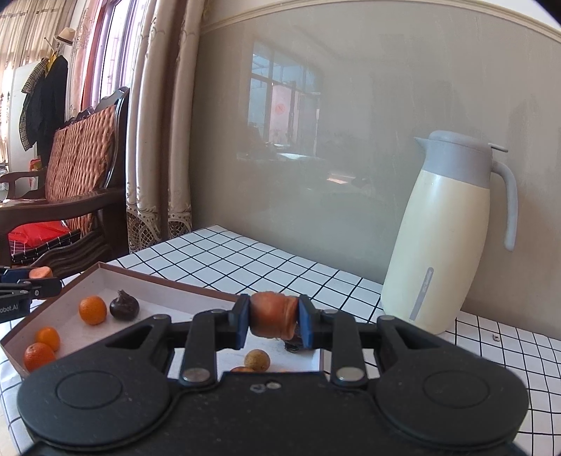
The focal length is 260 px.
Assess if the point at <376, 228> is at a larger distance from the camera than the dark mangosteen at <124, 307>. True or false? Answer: true
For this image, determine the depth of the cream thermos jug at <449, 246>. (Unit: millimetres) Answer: 268mm
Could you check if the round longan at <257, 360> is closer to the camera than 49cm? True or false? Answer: true
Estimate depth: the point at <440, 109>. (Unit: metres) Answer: 0.331m
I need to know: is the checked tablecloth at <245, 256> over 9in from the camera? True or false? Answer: true
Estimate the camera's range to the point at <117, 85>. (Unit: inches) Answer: 42.8in
